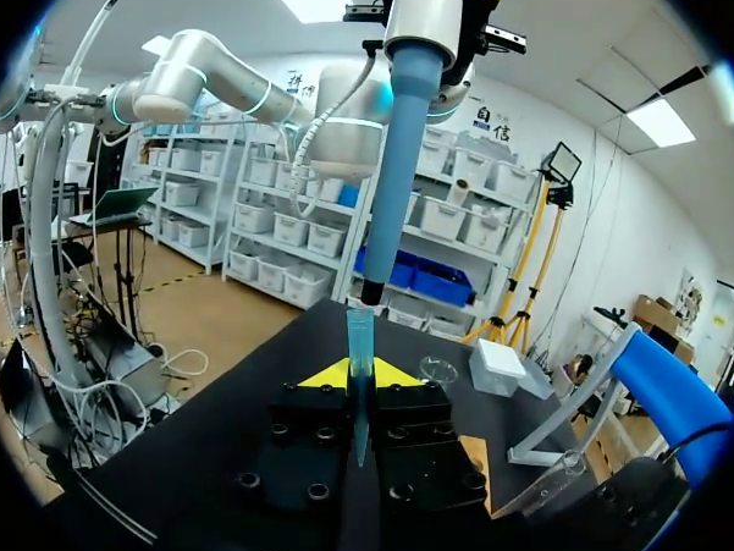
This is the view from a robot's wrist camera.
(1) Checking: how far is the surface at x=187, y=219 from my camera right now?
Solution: Approximately 2.53 meters.
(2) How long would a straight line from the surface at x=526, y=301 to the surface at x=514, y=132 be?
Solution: Around 1.58 meters, point to point.
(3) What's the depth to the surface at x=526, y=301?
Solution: Estimated at 2.09 meters.
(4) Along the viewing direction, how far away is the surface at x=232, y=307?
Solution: It's roughly 1.87 meters from the lens.
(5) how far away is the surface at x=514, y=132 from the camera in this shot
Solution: It's about 1.82 meters away.
